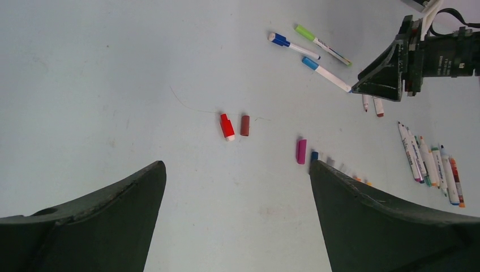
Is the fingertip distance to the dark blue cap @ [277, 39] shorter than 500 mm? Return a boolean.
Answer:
true
